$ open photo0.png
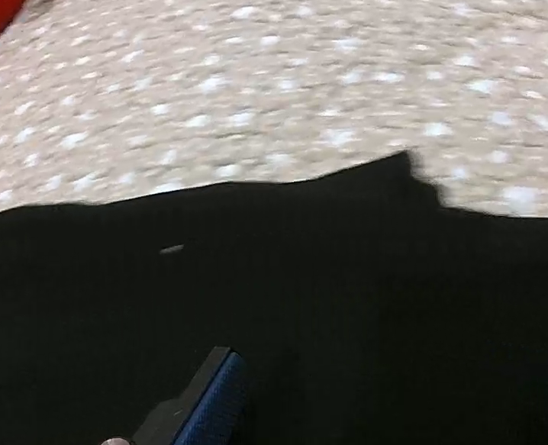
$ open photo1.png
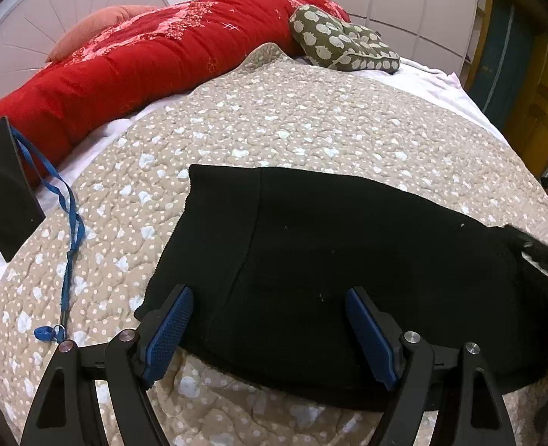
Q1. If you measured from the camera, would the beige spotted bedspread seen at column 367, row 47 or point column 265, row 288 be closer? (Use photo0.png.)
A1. Point column 265, row 288.

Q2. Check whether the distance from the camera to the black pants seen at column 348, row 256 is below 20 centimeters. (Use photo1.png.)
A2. Yes.

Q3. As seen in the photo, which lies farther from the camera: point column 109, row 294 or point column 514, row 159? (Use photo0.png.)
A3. Point column 514, row 159.

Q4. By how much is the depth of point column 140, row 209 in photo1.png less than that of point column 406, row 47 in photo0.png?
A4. 11.8 centimeters.

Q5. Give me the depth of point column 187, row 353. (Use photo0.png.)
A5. 15.5 centimeters.

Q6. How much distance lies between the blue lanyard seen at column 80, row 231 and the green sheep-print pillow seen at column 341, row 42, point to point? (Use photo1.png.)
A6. 62.8 centimeters.

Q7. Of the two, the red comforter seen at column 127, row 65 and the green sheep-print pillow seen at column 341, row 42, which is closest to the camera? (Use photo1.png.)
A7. The red comforter.

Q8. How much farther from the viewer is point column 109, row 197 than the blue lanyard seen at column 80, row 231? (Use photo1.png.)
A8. 3.1 centimeters.

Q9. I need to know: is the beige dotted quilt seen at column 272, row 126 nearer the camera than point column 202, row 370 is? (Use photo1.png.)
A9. No.

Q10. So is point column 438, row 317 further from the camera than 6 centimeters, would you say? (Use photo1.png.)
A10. Yes.

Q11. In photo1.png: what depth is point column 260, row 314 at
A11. 11.7 centimeters.

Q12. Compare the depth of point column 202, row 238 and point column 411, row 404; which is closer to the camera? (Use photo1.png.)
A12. Point column 411, row 404.

